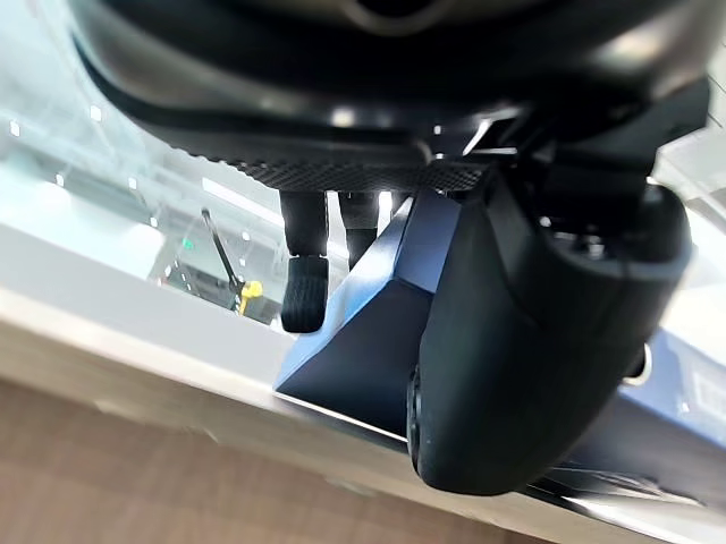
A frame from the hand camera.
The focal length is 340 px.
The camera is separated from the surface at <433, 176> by 6.6 cm.
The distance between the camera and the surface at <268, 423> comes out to 13.3 cm.
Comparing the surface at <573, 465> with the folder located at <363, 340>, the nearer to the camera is the folder located at <363, 340>.
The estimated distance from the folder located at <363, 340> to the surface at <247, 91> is 7.8 cm.
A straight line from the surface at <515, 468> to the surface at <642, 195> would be 5.5 cm long.
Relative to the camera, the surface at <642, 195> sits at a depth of 4.7 cm.
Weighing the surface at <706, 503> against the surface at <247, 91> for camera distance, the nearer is the surface at <247, 91>.
